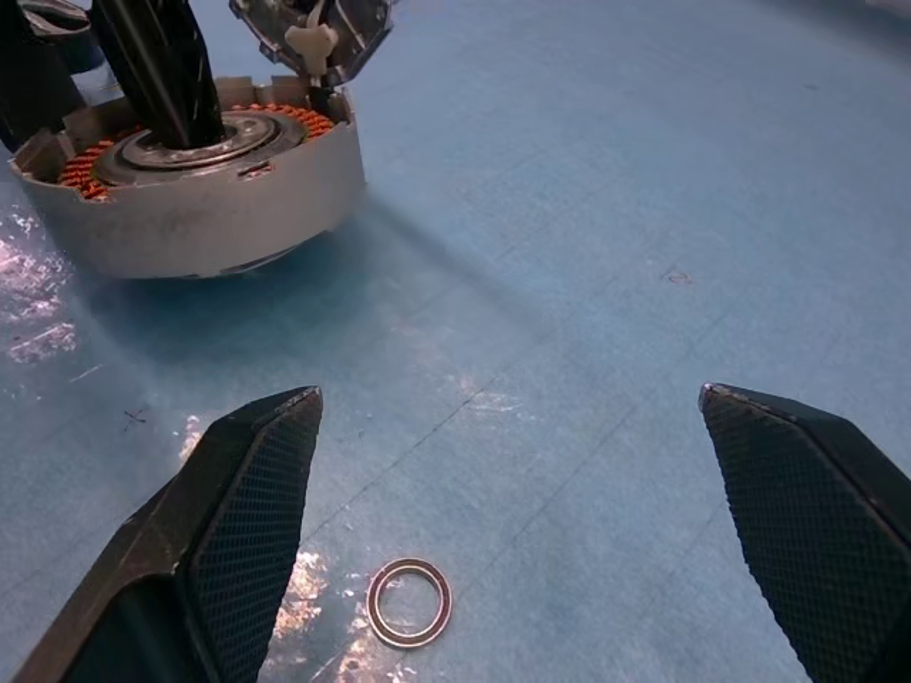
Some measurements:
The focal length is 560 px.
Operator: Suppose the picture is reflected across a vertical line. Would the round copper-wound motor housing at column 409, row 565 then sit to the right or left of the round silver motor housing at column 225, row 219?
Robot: Left.
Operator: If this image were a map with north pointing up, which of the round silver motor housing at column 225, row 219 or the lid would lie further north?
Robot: The lid.
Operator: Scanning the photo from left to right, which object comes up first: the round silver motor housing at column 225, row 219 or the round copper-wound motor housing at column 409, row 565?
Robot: The round silver motor housing.
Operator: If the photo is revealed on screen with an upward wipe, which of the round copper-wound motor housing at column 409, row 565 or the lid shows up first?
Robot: The round copper-wound motor housing.
